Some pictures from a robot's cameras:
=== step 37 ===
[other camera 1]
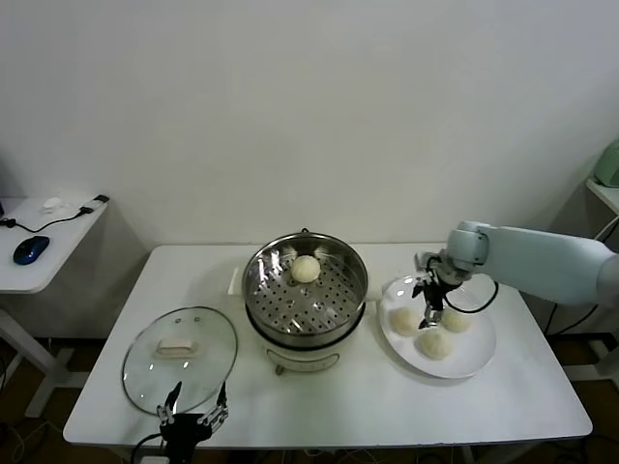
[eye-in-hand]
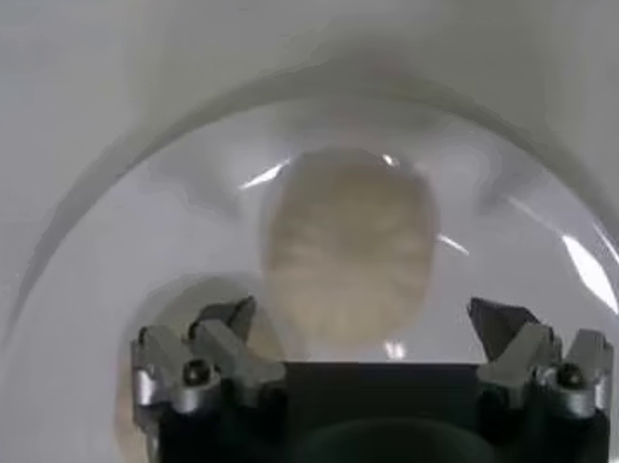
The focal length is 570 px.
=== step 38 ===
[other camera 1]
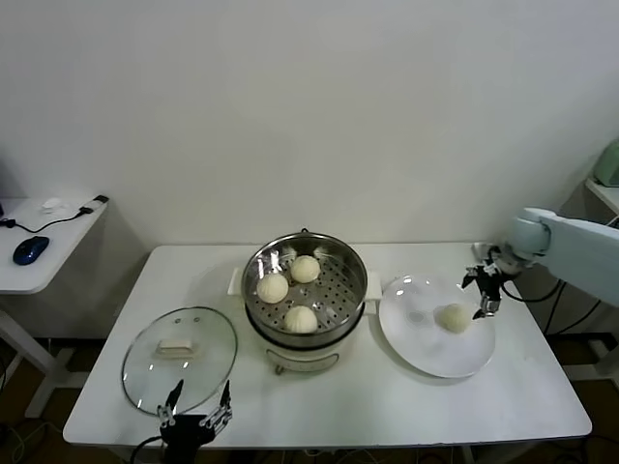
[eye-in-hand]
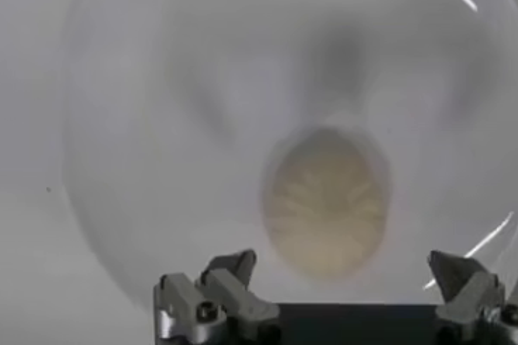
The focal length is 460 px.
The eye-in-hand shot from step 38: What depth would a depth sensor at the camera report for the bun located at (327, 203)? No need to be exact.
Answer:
308 mm.
